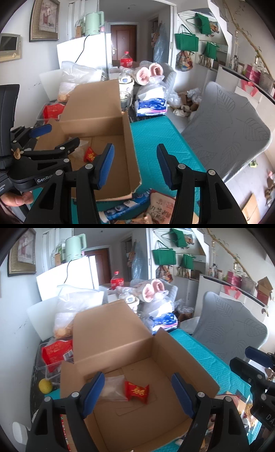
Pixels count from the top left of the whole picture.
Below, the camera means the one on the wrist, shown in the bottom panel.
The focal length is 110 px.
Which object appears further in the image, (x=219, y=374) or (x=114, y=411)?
(x=219, y=374)

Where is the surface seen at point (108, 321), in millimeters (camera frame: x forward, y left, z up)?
(342, 96, 79)

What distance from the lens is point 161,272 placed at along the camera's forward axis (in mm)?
1556

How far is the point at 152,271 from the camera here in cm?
154.2

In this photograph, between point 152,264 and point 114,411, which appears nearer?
point 114,411

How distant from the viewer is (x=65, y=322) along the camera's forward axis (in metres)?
0.345

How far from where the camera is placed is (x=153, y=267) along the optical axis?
4.879ft

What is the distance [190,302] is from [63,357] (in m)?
2.084

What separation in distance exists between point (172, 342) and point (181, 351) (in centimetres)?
3.5

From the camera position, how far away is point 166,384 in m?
0.277

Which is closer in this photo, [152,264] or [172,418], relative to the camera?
[172,418]

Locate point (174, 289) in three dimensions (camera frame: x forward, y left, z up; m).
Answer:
(0.466, -0.191, 0.281)

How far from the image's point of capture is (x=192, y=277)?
2.129 metres

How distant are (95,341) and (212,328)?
0.582 metres

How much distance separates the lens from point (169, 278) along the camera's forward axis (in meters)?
1.635

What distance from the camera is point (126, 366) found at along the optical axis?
12.82 inches

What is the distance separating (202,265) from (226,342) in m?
3.004
